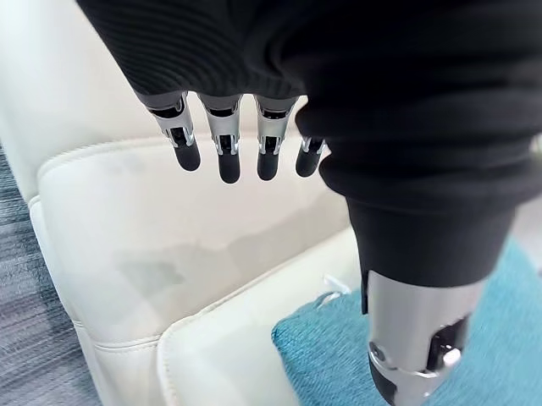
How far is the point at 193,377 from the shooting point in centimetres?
20.8

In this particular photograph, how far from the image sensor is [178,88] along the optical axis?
0.090 m

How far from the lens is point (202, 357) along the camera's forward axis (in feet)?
0.699

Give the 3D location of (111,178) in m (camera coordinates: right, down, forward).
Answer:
(-0.142, -0.028, 0.219)

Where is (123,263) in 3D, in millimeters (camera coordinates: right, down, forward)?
(-137, 47, 228)

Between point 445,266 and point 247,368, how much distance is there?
7.51 inches

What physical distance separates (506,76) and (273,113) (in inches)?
3.66

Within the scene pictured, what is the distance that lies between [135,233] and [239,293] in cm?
11.4

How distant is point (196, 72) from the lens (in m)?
0.081

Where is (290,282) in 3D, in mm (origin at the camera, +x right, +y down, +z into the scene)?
(13, 79, 282)

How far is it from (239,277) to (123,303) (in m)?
0.106

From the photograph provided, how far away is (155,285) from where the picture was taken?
232mm

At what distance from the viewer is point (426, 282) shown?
6.0cm

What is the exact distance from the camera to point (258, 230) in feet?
0.926

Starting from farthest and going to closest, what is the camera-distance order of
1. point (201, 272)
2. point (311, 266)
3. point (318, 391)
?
point (311, 266)
point (201, 272)
point (318, 391)

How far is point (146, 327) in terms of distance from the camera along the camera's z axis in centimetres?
23.2

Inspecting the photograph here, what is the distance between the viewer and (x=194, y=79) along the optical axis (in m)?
0.084

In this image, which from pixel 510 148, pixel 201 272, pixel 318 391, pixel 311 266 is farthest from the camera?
pixel 311 266

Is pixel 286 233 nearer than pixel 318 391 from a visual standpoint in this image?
No

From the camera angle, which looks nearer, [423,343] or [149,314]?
[423,343]

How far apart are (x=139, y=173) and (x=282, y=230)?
0.526 feet

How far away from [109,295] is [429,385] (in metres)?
0.251

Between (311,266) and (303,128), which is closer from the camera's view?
(303,128)
